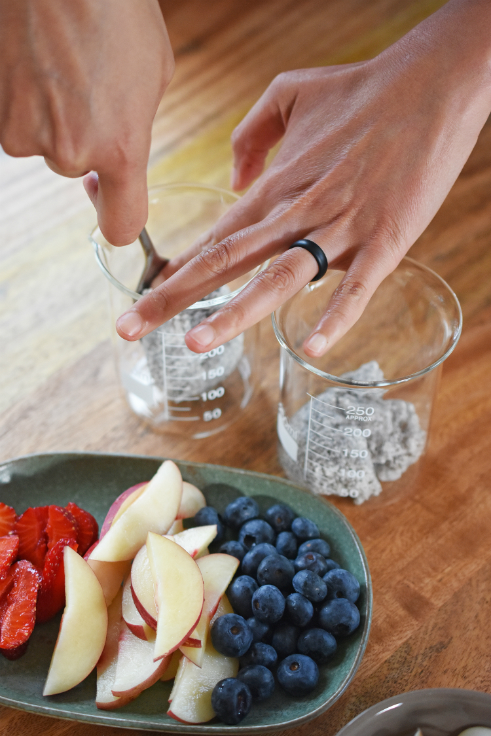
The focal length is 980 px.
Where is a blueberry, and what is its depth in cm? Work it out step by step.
Pixel: (231, 700)
Opposite edges: (230, 677), (232, 725)
Size in pixels = sqrt((232 - 230)^2 + (725 - 677)^2) = 48 px
Physical size: about 1.7 cm
Distance = focal length * physical size / size in pixels = 980 * 1.7 / 48 = 34.7 cm
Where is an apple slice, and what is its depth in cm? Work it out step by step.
Pixel: (78, 626)
Opposite edges: (69, 688), (82, 557)
Size in pixels = sqrt((82 - 69)^2 + (688 - 557)^2) = 132 px
Physical size: about 4.9 cm
Distance = focal length * physical size / size in pixels = 980 * 4.9 / 132 = 36.4 cm
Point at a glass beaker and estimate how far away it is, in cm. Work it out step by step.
Pixel: (165, 349)
Opposite edges: (160, 186), (194, 436)
Size in pixels = sqrt((194 - 160)^2 + (436 - 186)^2) = 252 px
Physical size: about 12.3 cm
Distance = focal length * physical size / size in pixels = 980 * 12.3 / 252 = 47.8 cm
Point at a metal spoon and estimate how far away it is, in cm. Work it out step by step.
Pixel: (149, 262)
Opposite edges: (146, 228), (148, 288)
Size in pixels = sqrt((148 - 146)^2 + (288 - 228)^2) = 60 px
Physical size: about 2.8 cm
Distance = focal length * physical size / size in pixels = 980 * 2.8 / 60 = 45.7 cm
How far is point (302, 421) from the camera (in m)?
0.435
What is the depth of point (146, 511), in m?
0.400
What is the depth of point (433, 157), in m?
0.407
